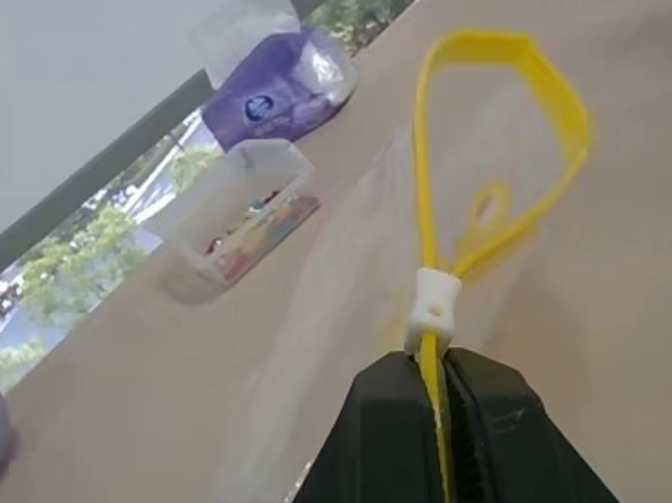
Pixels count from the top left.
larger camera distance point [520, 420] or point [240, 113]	Point [240, 113].
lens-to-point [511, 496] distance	6.3 centimeters.
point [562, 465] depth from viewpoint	6.7 centimeters.
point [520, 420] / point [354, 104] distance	57.5 centimeters.
